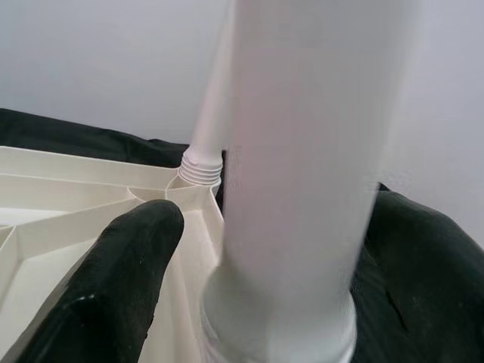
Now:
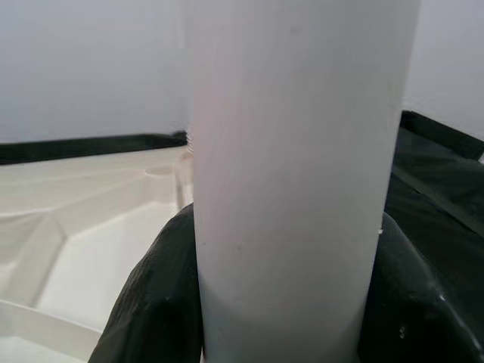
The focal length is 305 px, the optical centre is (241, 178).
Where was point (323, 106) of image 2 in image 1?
out of view
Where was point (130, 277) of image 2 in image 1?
on the gripper
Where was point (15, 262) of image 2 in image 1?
out of view
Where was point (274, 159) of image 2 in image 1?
out of view
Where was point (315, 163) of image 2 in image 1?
out of view
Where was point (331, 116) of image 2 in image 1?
out of view
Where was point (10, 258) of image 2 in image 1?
out of view
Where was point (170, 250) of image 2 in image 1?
on the gripper
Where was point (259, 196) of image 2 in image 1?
out of view
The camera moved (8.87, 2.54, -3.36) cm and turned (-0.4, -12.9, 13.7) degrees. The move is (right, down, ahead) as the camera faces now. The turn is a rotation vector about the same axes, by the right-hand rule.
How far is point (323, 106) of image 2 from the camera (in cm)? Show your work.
Same point in image 1: out of view, so can't triangulate
Estimated depth ≈ 5.0 cm
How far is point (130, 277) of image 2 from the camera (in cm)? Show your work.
Same point in image 1: it moves with the camera, so can't triangulate
Estimated depth ≈ 6.1 cm
